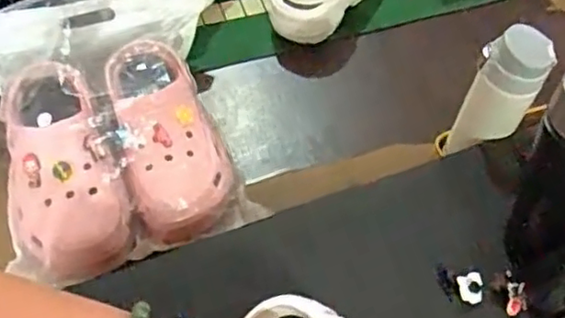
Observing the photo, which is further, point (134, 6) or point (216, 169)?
point (134, 6)

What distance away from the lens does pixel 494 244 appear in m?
0.576

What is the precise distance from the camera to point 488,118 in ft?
2.207

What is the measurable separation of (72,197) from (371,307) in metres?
0.322

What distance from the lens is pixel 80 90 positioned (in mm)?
684

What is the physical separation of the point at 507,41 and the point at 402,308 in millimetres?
274

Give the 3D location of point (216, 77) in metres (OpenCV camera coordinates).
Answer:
(-0.088, -0.110, 0.849)

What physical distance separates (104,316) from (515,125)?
477 mm

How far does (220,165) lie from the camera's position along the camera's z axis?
0.701 m

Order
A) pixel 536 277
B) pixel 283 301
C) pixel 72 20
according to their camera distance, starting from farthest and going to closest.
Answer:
pixel 72 20, pixel 536 277, pixel 283 301

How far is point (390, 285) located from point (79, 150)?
0.344m

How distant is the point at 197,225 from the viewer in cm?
67.8

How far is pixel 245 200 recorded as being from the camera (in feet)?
2.371

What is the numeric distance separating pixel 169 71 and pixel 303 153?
0.193 metres

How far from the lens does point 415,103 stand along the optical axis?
0.792 meters

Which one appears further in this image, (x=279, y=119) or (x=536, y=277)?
(x=279, y=119)

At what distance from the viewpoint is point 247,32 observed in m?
0.892

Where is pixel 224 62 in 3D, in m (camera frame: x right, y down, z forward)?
(-0.080, -0.134, 0.880)

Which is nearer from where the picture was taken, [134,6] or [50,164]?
[50,164]

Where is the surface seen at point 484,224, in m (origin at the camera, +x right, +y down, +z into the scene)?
(0.190, 0.062, 0.582)

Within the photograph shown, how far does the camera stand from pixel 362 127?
2.609ft

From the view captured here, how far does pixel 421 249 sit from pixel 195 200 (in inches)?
9.41

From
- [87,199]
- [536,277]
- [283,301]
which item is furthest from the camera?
[87,199]
